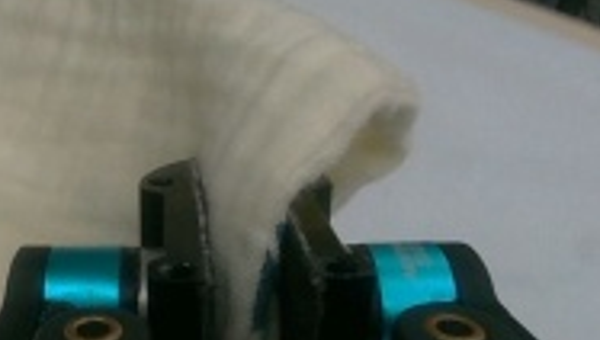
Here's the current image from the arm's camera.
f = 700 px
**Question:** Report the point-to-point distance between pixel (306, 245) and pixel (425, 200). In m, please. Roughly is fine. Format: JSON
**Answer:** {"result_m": 0.23}

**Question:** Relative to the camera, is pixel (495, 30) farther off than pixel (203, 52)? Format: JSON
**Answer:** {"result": true}

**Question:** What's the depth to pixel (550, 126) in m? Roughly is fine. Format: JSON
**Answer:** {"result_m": 0.36}

